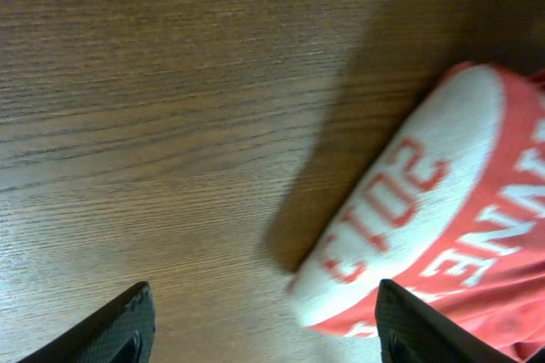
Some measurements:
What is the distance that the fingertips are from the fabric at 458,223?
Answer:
I estimate 113 mm.
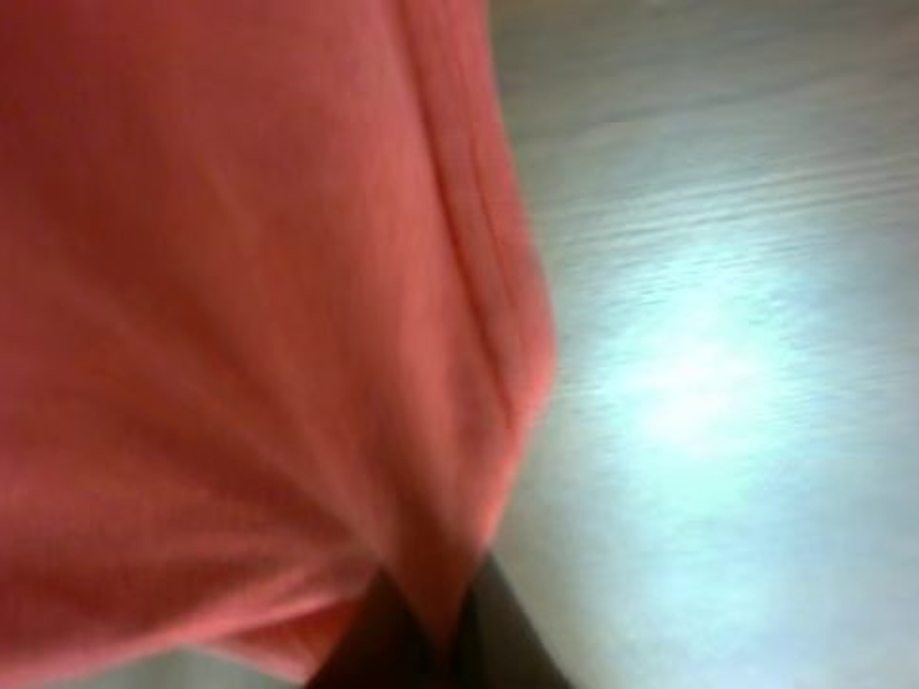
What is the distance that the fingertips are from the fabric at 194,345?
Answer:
I estimate 83 mm.
